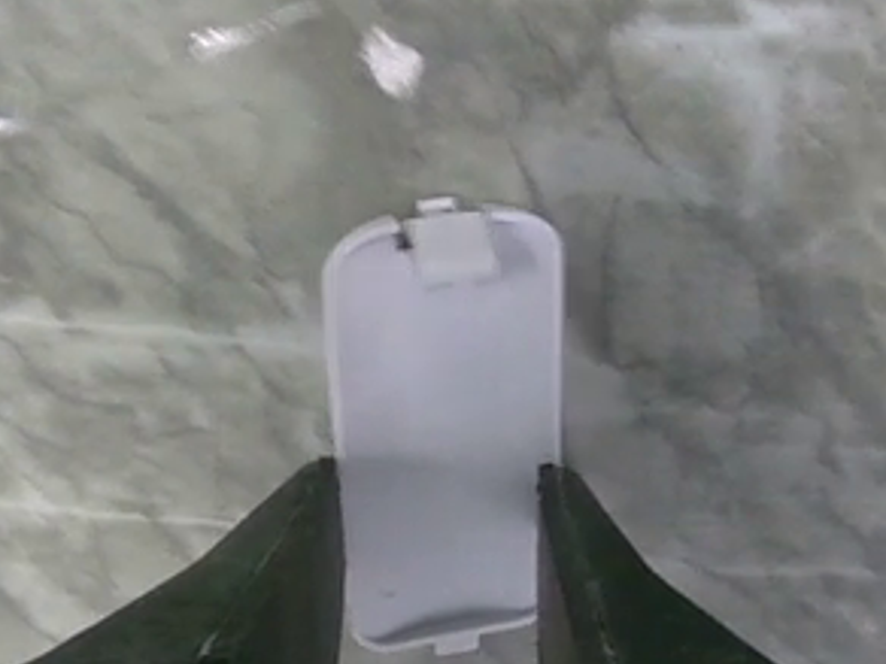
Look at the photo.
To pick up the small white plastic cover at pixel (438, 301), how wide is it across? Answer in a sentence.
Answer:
The small white plastic cover at pixel (438, 301) has a width of 1.1 in.
